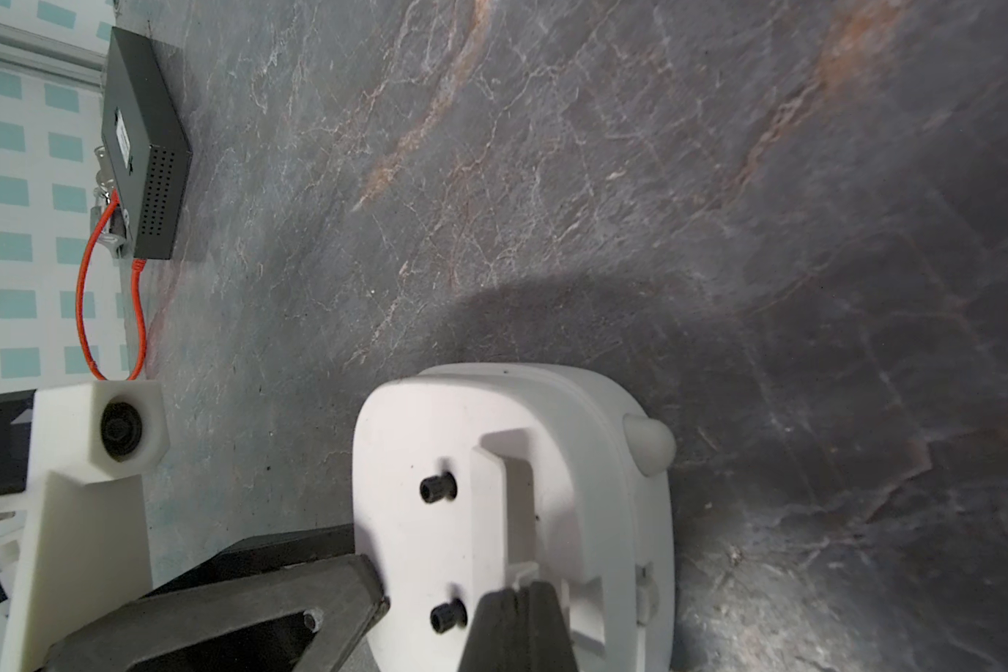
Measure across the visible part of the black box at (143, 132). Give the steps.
Actual size ≈ 18.0 cm
Opposite edges: (116, 28), (173, 245)
Apparent size = √((173 − 116)² + (245 − 28)²) = 224 px
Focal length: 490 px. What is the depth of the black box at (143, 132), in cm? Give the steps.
Depth = focal length × actual size ÷ apparent size = 490 × 18.0 ÷ 224 = 39.4 cm
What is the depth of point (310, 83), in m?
0.241
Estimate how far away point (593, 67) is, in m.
0.135
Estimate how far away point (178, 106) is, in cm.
38.8
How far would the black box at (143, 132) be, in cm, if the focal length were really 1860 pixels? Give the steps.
Depth = focal length × actual size ÷ apparent size = 1860 × 18.0 ÷ 224 = 149.5 cm
